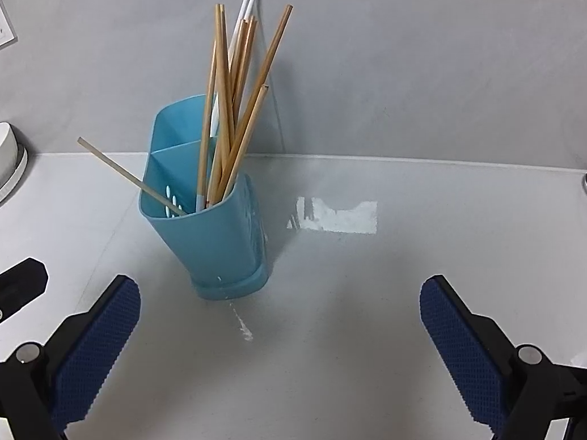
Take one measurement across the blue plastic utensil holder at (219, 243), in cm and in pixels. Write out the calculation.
Actual size ≈ 18.6 cm
Opposite edges: (154, 122), (250, 292)
Apparent size = √((250 − 154)² + (292 − 122)²) = 195 px
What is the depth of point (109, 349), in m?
0.079
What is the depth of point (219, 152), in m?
0.284
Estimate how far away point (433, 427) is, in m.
0.210
